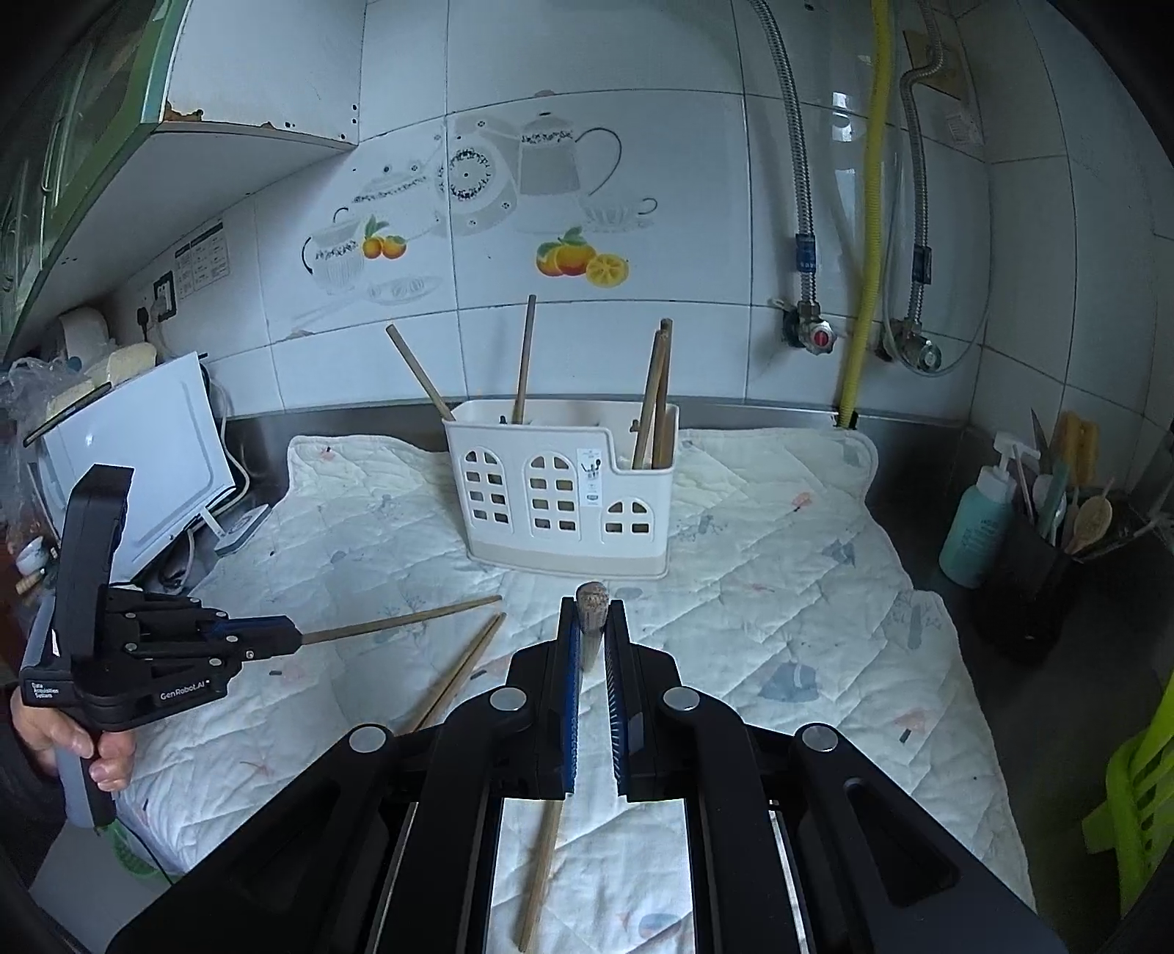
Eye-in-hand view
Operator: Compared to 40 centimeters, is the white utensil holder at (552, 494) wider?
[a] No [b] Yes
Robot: [a] No
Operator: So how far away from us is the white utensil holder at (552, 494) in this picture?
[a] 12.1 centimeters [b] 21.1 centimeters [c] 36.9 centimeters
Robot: [c] 36.9 centimeters
